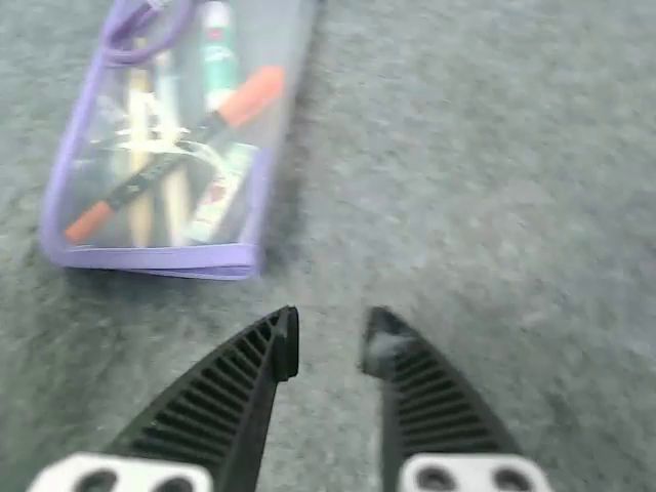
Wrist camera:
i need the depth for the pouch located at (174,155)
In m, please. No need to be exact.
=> 0.27
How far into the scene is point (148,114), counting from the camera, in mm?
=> 289
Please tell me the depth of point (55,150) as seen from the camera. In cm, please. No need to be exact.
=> 28
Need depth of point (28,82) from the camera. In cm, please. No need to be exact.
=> 31
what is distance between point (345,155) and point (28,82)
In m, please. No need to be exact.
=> 0.22
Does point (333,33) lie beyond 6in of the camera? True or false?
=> true
